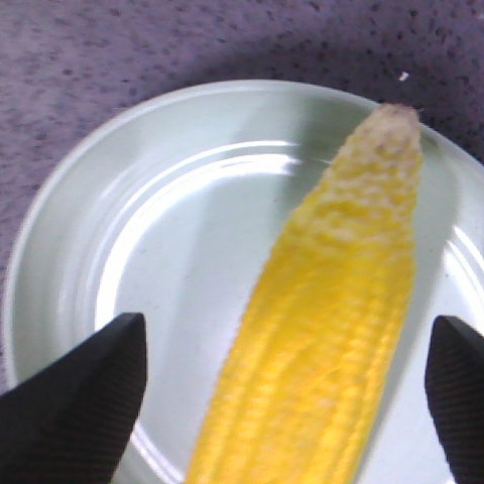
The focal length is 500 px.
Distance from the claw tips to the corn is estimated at 1.3 cm.
